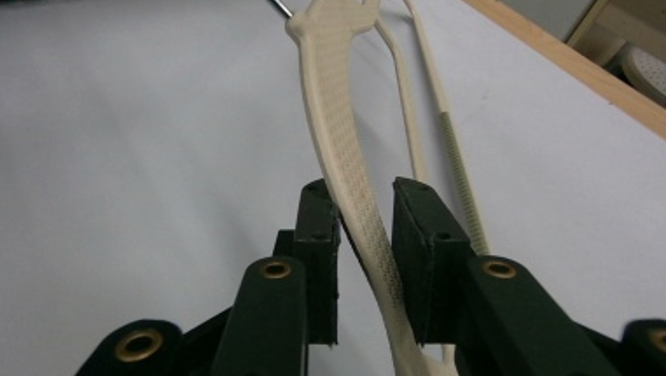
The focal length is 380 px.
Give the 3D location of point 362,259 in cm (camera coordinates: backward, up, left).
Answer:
(-8.7, -1.6, -0.7)

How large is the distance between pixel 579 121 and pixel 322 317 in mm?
257

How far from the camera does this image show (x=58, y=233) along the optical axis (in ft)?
0.474

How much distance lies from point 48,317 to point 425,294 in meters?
0.126

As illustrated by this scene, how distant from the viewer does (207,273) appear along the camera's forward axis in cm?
14.5

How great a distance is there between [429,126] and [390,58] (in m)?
0.068

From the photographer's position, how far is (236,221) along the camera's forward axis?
0.162 meters

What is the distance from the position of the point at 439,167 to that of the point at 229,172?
10.9 cm

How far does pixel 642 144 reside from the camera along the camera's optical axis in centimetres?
25.2

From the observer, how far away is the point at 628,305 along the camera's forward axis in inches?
6.72

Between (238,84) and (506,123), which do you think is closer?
(238,84)

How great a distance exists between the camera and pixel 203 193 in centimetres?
16.8

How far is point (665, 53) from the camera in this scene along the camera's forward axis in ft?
3.444

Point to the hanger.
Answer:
(348, 177)

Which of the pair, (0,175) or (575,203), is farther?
(575,203)

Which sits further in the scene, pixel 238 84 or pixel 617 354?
pixel 238 84

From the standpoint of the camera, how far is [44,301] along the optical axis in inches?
5.07

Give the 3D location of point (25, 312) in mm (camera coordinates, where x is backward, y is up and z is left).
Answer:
(-126, -41, 102)
